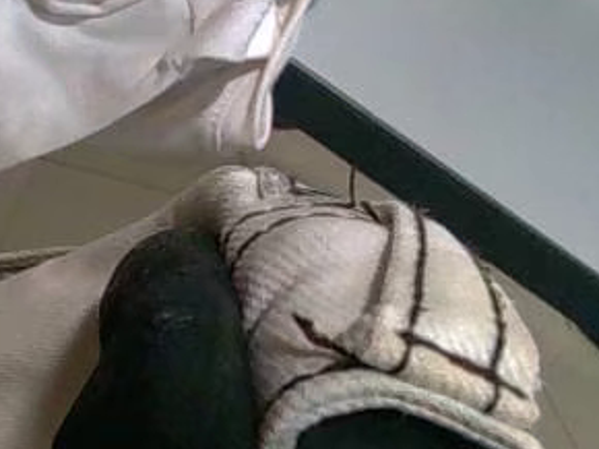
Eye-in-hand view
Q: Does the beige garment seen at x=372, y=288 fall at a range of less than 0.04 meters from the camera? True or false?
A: False.
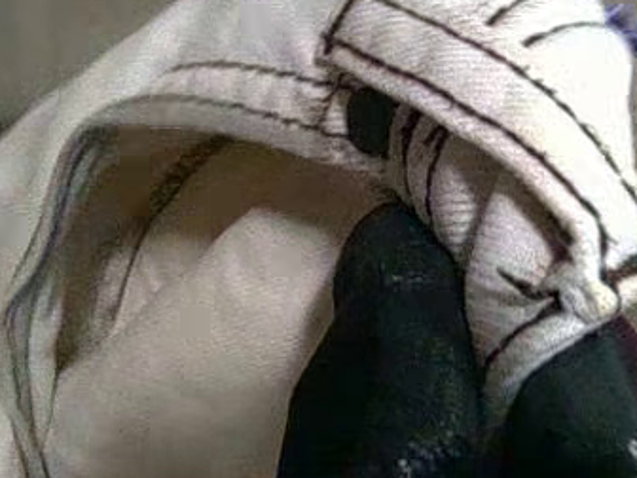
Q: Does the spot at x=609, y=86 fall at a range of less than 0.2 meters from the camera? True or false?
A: True.
